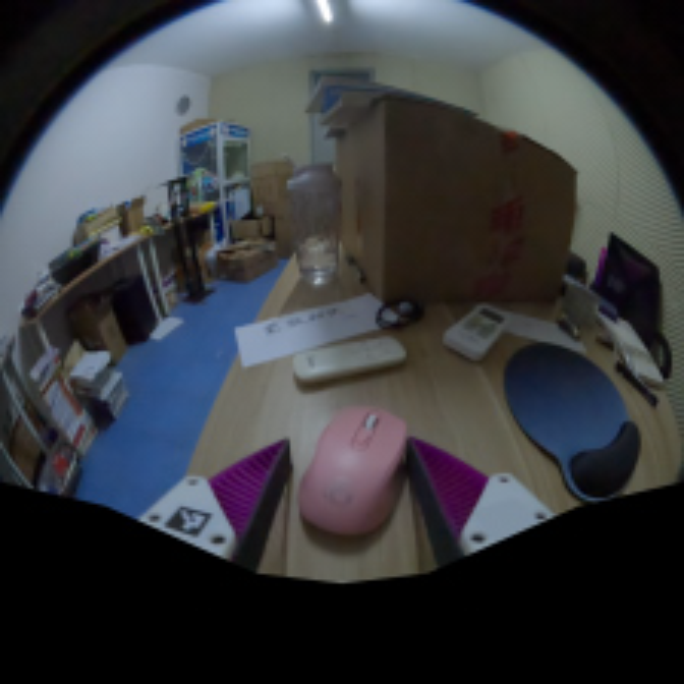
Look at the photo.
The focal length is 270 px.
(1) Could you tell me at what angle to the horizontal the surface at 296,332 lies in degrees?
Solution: 1
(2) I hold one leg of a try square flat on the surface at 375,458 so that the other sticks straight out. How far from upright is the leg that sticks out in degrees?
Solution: 13
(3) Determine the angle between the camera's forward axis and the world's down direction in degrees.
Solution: 54
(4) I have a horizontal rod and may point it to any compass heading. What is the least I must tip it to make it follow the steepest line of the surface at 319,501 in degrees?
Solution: 41
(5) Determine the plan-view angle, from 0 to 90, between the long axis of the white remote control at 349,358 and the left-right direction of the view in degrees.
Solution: 15
